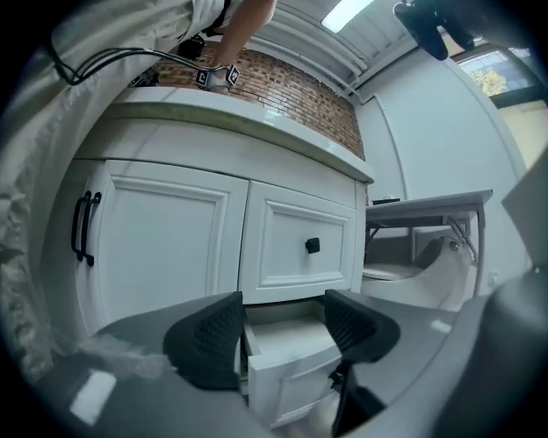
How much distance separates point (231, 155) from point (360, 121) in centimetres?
172.8

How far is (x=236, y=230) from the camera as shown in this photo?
212 mm

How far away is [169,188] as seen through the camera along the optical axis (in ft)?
0.586

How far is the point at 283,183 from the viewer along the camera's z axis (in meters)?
0.253

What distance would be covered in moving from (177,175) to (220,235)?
0.402ft

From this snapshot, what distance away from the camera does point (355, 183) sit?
338mm

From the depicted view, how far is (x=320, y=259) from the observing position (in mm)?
272

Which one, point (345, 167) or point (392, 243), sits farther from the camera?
point (392, 243)

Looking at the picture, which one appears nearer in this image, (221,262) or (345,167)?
(221,262)

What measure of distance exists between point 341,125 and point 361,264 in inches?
52.57

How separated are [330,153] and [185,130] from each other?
0.293 m

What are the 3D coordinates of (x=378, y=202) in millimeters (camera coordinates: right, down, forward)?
(610, -101, 648)

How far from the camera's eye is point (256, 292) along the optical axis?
0.211m

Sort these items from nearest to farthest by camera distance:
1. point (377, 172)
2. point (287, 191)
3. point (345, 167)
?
point (287, 191) < point (345, 167) < point (377, 172)

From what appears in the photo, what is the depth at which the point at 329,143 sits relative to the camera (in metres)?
0.265

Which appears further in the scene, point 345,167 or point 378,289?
point 378,289

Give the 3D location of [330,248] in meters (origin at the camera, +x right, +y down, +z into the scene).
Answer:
(0.129, 0.068, 0.284)

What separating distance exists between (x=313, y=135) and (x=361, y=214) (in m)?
0.249

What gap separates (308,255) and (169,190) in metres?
0.278

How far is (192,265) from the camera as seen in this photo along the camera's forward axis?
0.183 metres

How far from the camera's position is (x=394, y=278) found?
0.371 meters

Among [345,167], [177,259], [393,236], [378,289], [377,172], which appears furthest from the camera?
[377,172]

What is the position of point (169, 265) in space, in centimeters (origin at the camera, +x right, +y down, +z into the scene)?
(-16.3, 7.1, 16.9)
